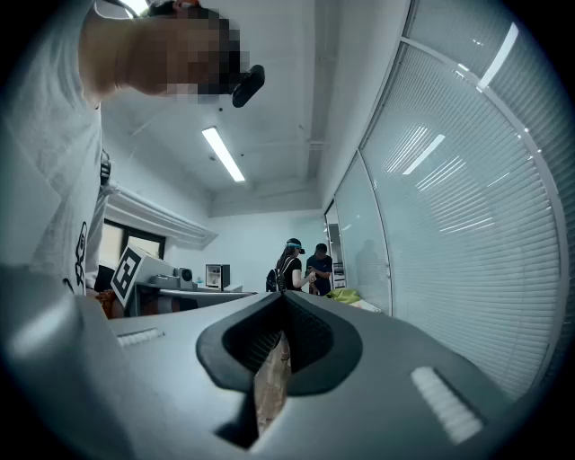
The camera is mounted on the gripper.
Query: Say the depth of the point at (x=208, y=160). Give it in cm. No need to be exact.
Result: The point at (x=208, y=160) sits about 260 centimeters away.
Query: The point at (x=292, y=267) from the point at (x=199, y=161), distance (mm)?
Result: The distance is about 2979 millimeters.
